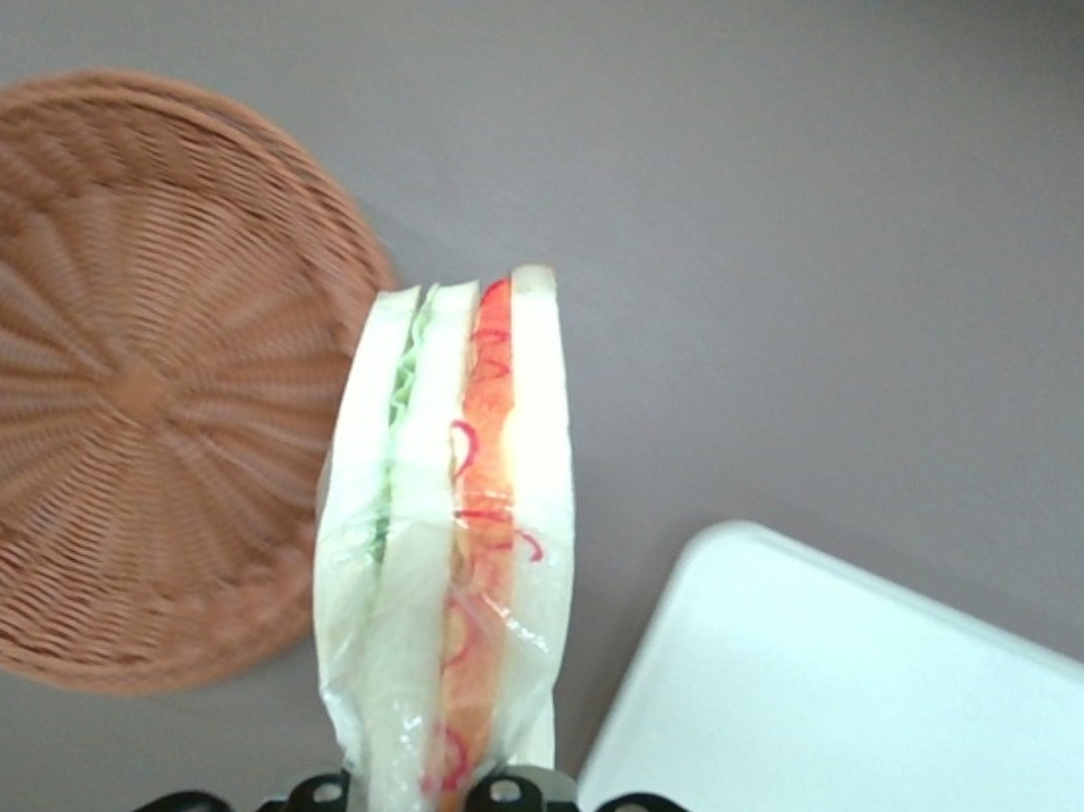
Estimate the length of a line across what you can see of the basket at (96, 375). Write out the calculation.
Actual span ≈ 29.0 cm
Opposite edges: (19, 672), (166, 82)
Span in the image = sqrt((166 - 19)^2 + (672 - 82)^2) = 608 px
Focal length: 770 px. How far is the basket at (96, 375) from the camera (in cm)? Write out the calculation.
Depth = focal length * actual span / span in the image = 770 * 29.0 / 608 = 36.7 cm
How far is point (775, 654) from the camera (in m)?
0.42
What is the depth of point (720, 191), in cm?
40.3
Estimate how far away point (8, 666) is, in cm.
37.6
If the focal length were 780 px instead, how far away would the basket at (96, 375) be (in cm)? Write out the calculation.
Depth = focal length * actual span / span in the image = 780 * 29.0 / 608 = 37.2 cm
